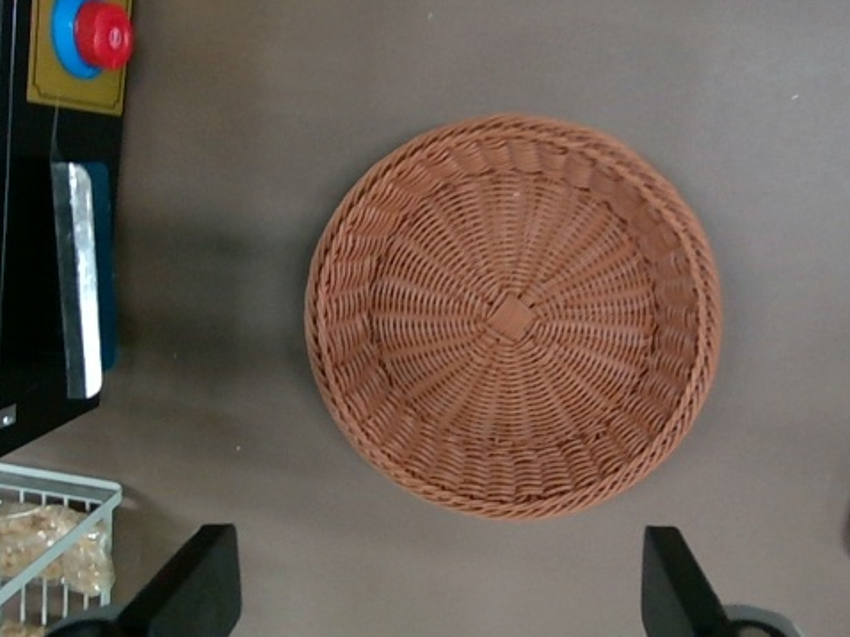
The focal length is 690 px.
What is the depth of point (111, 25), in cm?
44.0
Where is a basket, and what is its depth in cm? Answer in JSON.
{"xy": [514, 305], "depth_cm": 51.9}
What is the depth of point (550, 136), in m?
0.451
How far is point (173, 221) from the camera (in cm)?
54.0
